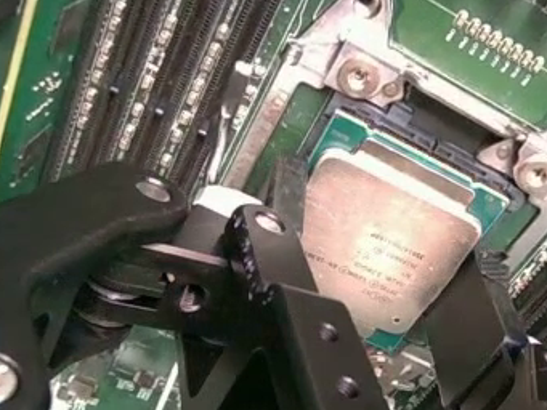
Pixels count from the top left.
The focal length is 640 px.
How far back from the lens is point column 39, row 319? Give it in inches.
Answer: Estimated at 3.4 inches.
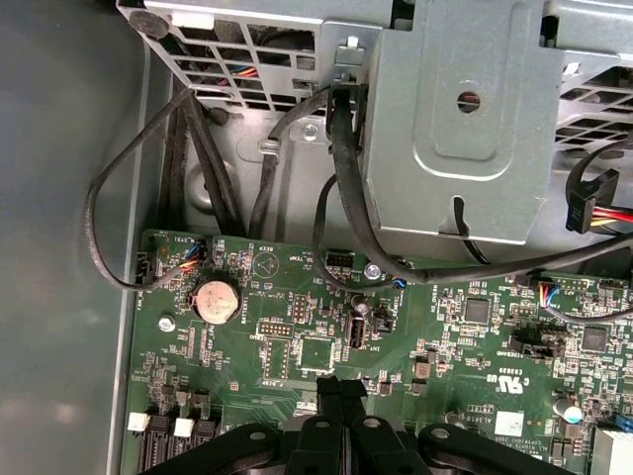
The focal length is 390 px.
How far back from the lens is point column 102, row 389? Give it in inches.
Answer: Estimated at 6.7 inches.
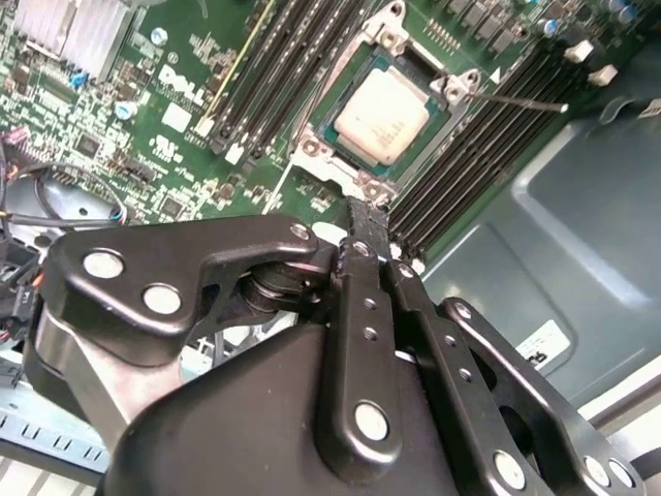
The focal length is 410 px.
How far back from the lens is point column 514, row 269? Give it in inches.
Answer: Estimated at 8.5 inches.
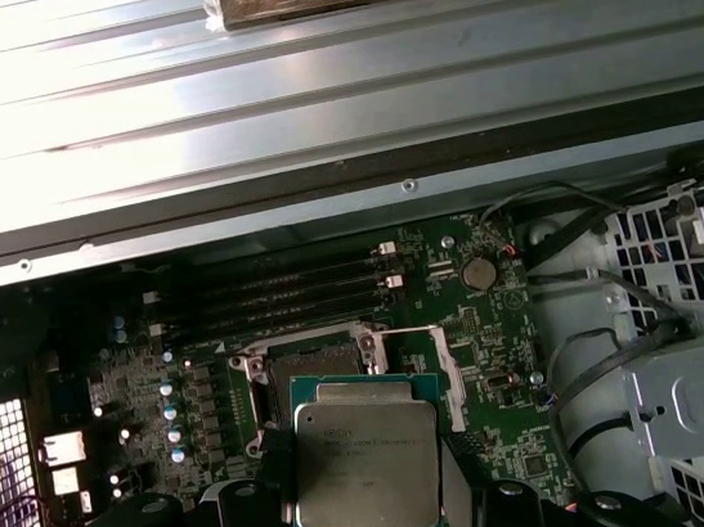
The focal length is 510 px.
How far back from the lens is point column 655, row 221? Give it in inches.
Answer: Estimated at 11.3 inches.
